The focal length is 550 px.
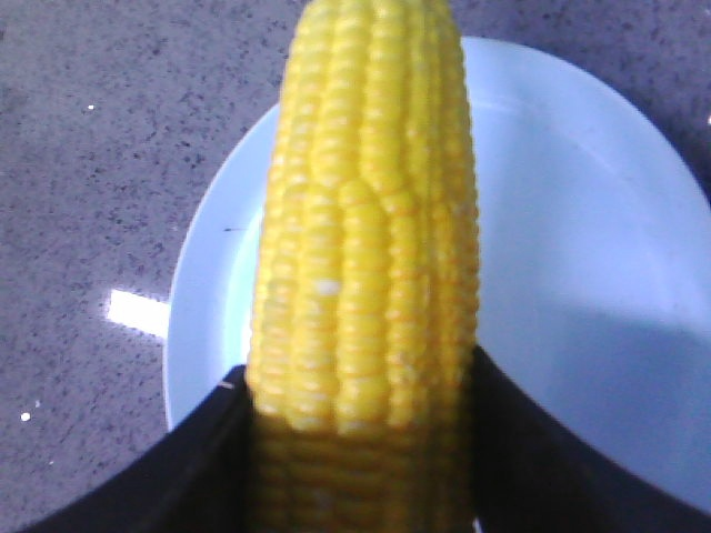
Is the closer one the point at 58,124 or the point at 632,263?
the point at 632,263

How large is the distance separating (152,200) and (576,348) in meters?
0.201

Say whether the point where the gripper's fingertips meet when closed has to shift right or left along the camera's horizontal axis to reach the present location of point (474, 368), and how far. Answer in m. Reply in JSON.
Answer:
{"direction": "right", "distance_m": 0.019}

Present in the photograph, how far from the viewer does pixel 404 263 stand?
0.089m

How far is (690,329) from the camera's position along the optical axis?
128 millimetres

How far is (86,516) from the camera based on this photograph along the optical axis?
0.205 feet

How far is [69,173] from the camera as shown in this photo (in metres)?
0.306

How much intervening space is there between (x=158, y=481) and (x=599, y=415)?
0.377ft

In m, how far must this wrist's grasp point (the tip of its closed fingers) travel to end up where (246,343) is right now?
0.107

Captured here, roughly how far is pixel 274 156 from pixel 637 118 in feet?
0.298

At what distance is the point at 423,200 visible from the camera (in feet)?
0.303

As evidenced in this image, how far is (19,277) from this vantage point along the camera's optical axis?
317 mm

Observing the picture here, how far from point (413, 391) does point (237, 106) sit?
0.190 m

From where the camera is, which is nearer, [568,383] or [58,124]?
[568,383]

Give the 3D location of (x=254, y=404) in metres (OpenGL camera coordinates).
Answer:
(-0.016, -0.025, -0.091)

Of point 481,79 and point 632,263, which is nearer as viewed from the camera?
point 632,263

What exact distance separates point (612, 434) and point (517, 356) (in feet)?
0.097

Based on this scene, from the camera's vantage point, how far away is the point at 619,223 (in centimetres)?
14.1

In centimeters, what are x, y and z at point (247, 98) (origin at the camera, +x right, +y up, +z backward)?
(-4.6, 6.8, -24.1)

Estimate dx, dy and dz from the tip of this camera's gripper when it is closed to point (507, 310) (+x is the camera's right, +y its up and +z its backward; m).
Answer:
(0.042, 0.015, -0.042)

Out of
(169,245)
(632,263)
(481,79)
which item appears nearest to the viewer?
(632,263)

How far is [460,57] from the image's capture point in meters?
0.111

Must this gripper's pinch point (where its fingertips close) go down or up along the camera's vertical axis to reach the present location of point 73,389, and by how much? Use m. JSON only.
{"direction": "down", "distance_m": 0.035}

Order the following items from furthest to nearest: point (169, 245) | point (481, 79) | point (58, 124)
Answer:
point (58, 124), point (169, 245), point (481, 79)

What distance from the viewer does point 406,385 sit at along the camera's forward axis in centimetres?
8.5

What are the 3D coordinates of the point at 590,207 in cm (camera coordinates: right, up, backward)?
(6.3, 1.2, -14.6)

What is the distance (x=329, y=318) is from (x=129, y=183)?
222 mm
